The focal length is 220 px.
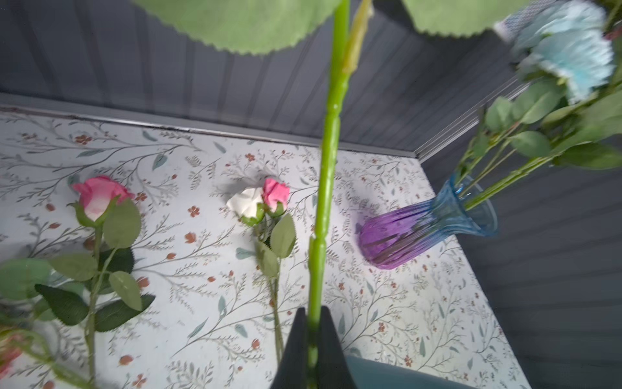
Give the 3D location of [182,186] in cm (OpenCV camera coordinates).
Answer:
(-20.6, -1.3, 34.7)

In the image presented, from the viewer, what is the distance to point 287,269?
1.221 ft

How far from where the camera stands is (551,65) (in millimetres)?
235

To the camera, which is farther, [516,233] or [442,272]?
[516,233]

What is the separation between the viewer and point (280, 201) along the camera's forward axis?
1.223 feet

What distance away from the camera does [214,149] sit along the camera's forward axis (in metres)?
0.403

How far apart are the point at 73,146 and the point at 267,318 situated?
355 mm

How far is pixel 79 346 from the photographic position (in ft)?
0.747

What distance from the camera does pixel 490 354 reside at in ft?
1.716

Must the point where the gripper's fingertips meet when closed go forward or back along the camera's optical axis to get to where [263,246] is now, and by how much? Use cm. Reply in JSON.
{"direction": "forward", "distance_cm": 24.3}

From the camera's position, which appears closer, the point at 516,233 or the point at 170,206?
the point at 170,206

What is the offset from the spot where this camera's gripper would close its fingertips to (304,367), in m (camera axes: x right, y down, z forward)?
(-0.001, -0.003, -0.030)

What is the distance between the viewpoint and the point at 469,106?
65.4 cm

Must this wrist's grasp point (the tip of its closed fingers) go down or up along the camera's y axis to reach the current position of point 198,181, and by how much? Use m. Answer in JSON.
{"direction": "up", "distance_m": 0.073}

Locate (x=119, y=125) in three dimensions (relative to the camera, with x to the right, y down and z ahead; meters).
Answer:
(-0.302, -0.101, 0.341)

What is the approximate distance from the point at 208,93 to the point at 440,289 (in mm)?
654

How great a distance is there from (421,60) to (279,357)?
1.880ft

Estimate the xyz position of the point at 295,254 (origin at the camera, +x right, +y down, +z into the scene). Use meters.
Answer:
(-0.028, 0.100, 0.392)

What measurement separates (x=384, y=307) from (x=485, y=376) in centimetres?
29.8

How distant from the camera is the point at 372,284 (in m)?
0.446

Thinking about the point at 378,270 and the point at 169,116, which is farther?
the point at 378,270

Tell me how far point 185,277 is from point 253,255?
0.097m

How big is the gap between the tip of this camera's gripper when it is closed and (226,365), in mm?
264

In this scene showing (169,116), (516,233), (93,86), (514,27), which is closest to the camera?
(514,27)

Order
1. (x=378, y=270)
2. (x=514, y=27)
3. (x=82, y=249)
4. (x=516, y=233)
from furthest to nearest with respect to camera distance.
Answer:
(x=516, y=233), (x=378, y=270), (x=514, y=27), (x=82, y=249)

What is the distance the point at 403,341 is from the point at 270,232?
326 millimetres

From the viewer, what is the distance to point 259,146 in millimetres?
457
